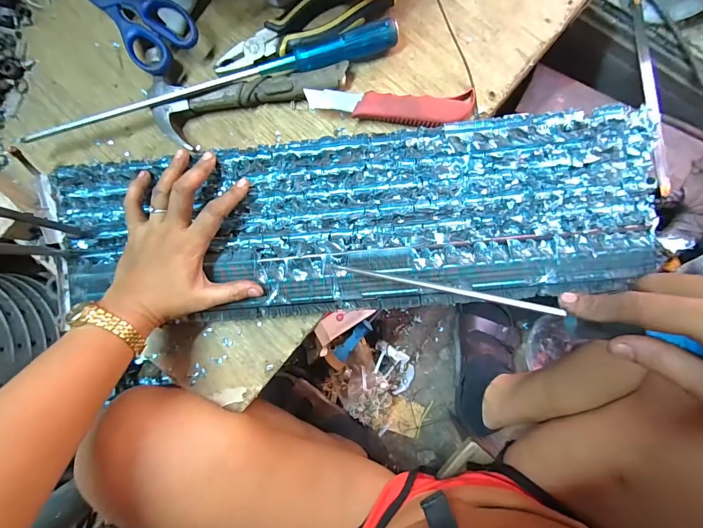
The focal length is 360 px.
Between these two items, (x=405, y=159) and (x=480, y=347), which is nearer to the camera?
(x=405, y=159)

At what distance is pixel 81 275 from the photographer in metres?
0.361

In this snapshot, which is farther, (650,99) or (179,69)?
(650,99)

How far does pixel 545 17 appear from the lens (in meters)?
0.357

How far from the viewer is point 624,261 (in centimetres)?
33.5

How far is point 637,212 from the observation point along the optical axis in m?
0.336

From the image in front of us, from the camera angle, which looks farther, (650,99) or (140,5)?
(650,99)

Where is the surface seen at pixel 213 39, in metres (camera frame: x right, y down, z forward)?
(-0.147, -0.240, 0.386)

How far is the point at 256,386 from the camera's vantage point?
0.385 metres

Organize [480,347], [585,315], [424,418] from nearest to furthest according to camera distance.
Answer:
[585,315], [480,347], [424,418]

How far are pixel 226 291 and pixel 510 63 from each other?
359mm

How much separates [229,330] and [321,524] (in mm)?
227

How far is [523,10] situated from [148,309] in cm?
45.7

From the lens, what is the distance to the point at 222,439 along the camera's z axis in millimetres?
345

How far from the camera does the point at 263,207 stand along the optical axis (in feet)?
1.179

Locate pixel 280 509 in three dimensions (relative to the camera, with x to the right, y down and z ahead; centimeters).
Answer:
(-7.3, 25.1, 36.9)

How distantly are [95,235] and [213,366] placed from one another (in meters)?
0.178

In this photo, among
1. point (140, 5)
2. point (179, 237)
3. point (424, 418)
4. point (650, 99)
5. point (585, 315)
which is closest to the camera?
point (585, 315)

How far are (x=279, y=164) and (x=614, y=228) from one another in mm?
320

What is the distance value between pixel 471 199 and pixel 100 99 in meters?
0.408

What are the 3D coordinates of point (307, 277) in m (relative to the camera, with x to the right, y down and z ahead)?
(-0.043, 0.013, 0.353)

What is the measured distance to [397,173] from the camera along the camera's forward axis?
34.6cm

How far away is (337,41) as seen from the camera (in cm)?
34.8
